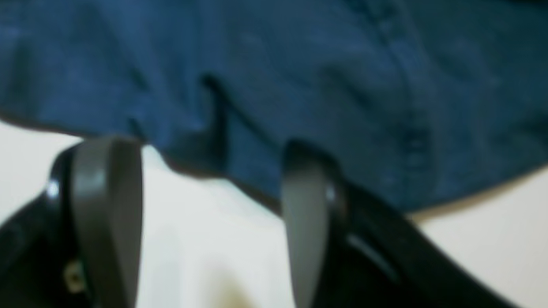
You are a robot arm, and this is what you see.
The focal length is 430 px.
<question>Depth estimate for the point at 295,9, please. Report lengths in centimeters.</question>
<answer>18.3 centimeters</answer>
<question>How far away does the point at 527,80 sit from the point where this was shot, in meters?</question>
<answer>0.194 meters</answer>
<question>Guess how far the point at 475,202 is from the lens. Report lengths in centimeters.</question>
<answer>19.6 centimeters</answer>
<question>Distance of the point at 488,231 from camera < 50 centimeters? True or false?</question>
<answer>true</answer>
